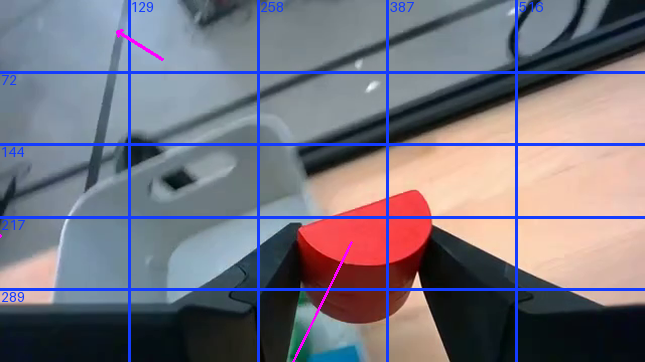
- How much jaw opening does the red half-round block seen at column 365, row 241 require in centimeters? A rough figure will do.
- 4 centimeters.
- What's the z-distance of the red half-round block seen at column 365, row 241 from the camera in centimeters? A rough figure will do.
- 9 centimeters.
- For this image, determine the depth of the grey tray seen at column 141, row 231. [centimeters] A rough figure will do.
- 22 centimeters.
